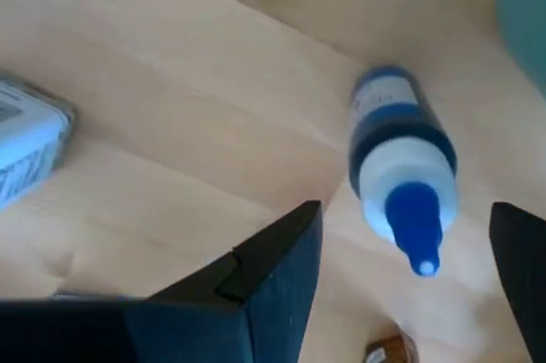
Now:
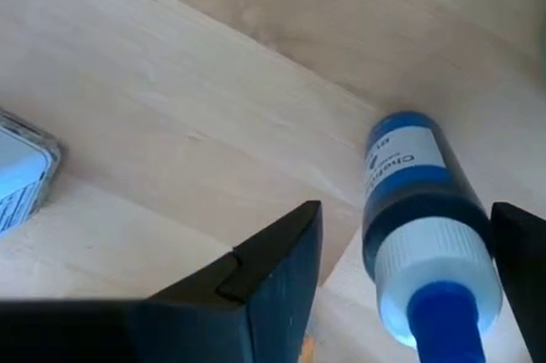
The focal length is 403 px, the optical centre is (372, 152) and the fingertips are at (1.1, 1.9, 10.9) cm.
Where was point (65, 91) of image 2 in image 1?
[75, 58]
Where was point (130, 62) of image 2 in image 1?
[130, 28]
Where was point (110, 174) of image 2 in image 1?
[120, 132]
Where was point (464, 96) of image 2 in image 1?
[432, 48]
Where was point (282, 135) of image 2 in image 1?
[275, 91]
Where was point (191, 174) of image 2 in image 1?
[194, 129]
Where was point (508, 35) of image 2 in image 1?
out of view
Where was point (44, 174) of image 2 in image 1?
[62, 134]
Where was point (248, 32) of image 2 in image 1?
out of view
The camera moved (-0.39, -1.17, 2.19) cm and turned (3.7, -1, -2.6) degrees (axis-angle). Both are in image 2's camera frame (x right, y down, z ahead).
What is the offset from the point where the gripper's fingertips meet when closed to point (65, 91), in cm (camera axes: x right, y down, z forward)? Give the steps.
Same point in image 1: (75, 58)
Lens distortion: small
Without the rotation = (75, 58) rotated by (-3.7, 1, 2.6) degrees = (94, 73)
Shift in x = 94 - 65 = 29 px
Pixels from centre = 94 - 372 = -278 px
Depth = (focal length * move right - pixels from centre * move ahead) / shift = (403 * (-0.39) - (-278) * 2.19) / 29 = (-157.17 - (-608.82)) / 29 = 451.65 / 29 = 15.6 cm
Right of the camera = (x - centre x) * depth / focal length = (65 - 372) * 15.6 / 403 = -11.9 cm
Down from the camera = (y - centre y) * depth / focal length = (91 - 152) * 15.6 / 403 = -2.4 cm
From the fingertips = (right, down, depth) - fingertips = (-11.9, -2.4, 15.6) - (1.1, 1.9, 10.9) = (-13.0, -4.3, 4.7) cm
Between the fingers? no
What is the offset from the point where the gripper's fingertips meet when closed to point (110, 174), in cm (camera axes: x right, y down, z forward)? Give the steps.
Same point in image 1: (120, 132)
Lens distortion: small
Without the rotation = (120, 132) rotated by (-3.7, 1, 2.6) degrees = (131, 147)
Shift in y = 147 - 174 = -27 px
Pixels from centre = 147 - 152 = -5 px
Depth = (focal length * move down - pixels from centre * move ahead) / shift = (403 * (-1.17) - (-5) * 2.19) / (-27) = (-471.51 - (-10.95)) / (-27) = -460.56 / (-27) = 17.1 cm
Right of the camera = (x - centre x) * depth / focal length = (110 - 372) * 17.1 / 403 = -11.1 cm
Down from the camera = (y - centre y) * depth / focal length = (174 - 152) * 17.1 / 403 = 0.9 cm
From the fingertips = (right, down, depth) - fingertips = (-11.1, 0.9, 17.1) - (1.1, 1.9, 10.9) = (-12.2, -1.0, 6.2) cm
Between the fingers? no
